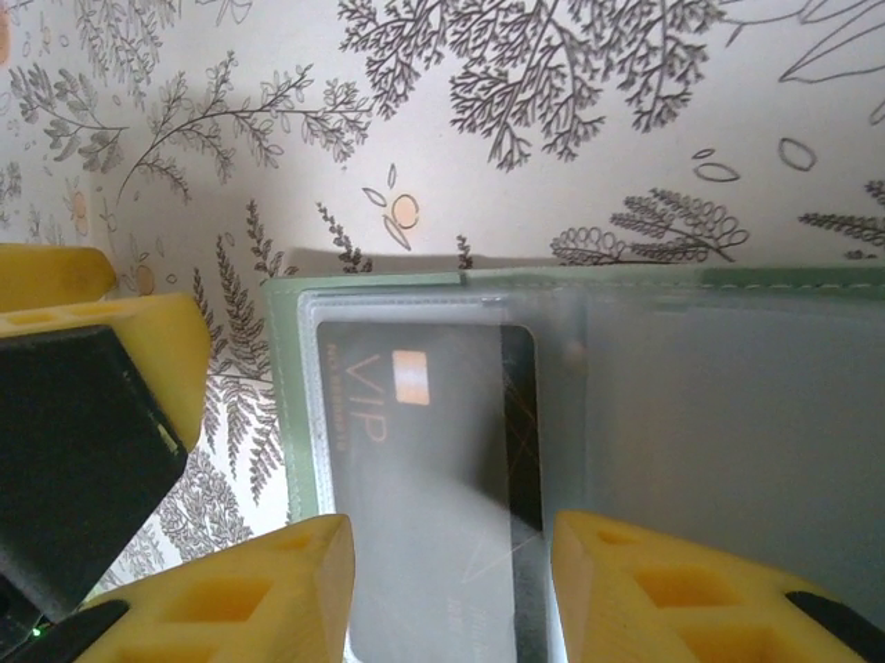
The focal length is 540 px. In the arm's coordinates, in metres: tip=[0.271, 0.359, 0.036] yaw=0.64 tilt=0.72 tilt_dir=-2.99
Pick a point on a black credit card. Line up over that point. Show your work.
Black credit card: pixel (432, 404)
Where the gripper would land: (515, 494)
Error right in the image ≈ -0.020 m
Error up in the image ≈ 0.016 m
Image right, in the arm's axes = (cos(yaw), sin(yaw)) = (cos(0.64), sin(0.64)) = (0.802, 0.597)
Image up, in the arm's axes = (-sin(yaw), cos(yaw)) = (-0.597, 0.802)
Move = error right * image right + error up * image up = -0.020 * (0.802, 0.597) + 0.016 * (-0.597, 0.802) = (-0.026, 0.001) m
Goal = tip + move = (0.271, 0.359) + (-0.026, 0.001) = (0.245, 0.360) m
Distance to move = sqrt((-0.026)^2 + 0.001^2) = 0.026 m
Lined up before moving (within 0.02 m)? 0.026 >= 0.02, so no
